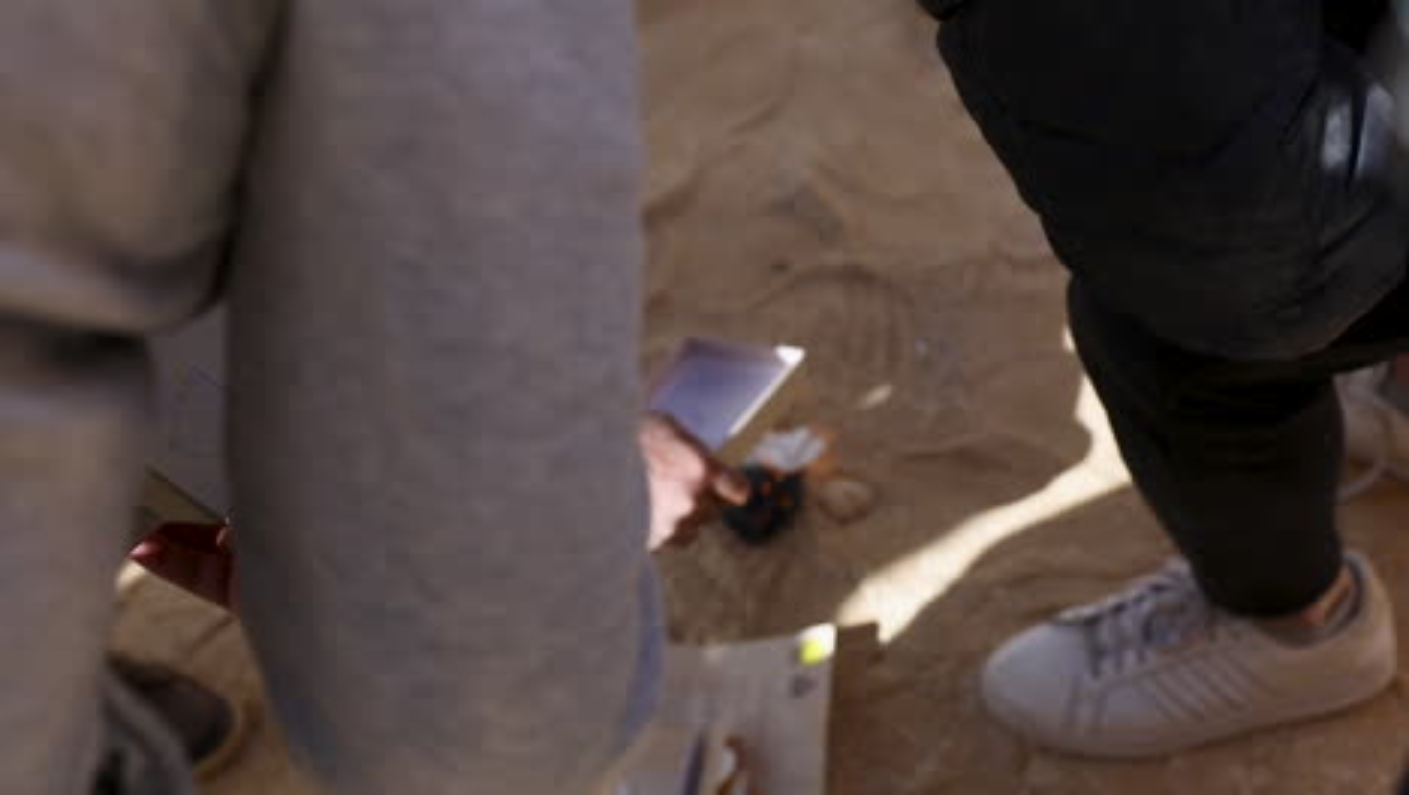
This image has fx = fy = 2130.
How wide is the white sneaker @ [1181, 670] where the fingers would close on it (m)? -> 0.12m.
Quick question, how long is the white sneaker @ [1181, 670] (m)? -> 0.27m.
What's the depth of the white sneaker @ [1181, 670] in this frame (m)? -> 1.35m.
